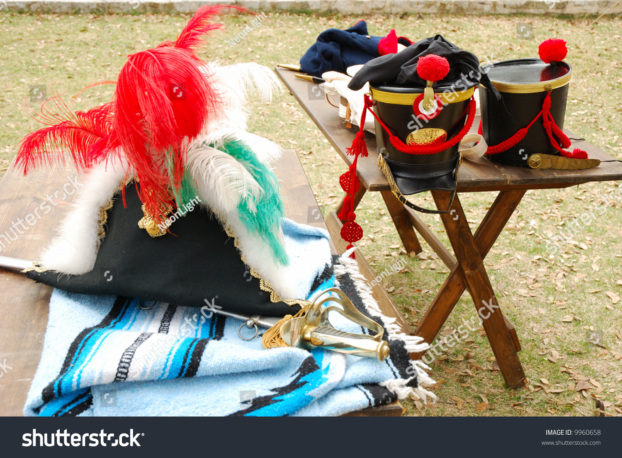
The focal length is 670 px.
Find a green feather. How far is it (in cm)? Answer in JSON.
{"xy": [264, 204], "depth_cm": 119.1}
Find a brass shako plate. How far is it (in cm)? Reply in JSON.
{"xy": [426, 137], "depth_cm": 126.9}
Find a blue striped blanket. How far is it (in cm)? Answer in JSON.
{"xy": [210, 363], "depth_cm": 112.6}
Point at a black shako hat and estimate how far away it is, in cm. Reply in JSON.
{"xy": [421, 113], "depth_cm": 124.2}
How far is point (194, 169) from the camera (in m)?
1.149
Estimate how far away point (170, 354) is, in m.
1.121
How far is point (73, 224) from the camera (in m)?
1.267
